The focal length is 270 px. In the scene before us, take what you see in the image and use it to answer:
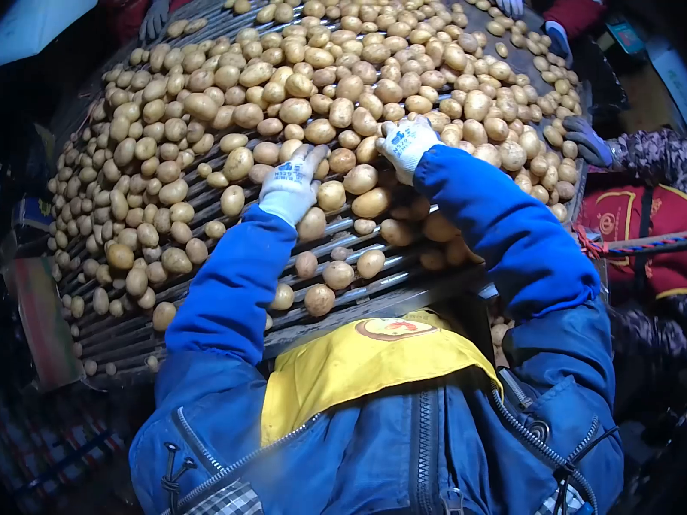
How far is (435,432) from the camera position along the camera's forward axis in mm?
129

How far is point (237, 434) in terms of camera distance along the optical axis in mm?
147

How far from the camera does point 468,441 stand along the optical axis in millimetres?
114

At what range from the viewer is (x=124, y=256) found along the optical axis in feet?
1.342

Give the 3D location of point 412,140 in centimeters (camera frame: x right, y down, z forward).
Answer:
(10.0, -16.6, 34.3)

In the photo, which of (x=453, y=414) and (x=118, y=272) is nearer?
(x=453, y=414)

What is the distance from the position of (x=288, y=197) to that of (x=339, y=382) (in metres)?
0.271

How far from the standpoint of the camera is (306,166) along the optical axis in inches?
14.84

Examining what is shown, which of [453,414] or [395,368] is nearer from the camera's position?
[453,414]

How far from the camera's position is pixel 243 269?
0.302 meters

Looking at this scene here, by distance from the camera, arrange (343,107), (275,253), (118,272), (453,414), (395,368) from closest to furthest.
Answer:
(453,414) < (395,368) < (275,253) < (343,107) < (118,272)

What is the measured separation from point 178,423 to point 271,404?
0.260ft

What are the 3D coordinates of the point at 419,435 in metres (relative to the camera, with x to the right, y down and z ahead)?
(0.048, 0.109, 0.131)

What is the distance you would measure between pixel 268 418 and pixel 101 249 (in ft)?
2.148

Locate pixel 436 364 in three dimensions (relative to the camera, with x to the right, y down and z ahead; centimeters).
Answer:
(6.1, 6.8, 15.3)

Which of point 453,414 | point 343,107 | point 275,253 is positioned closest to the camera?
point 453,414

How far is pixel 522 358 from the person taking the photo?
193 millimetres

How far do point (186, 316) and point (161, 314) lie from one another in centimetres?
25.9

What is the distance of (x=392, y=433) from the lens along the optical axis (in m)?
0.132

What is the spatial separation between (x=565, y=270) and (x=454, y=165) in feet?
0.563

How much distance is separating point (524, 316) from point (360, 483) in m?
0.219

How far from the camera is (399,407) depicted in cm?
14.6
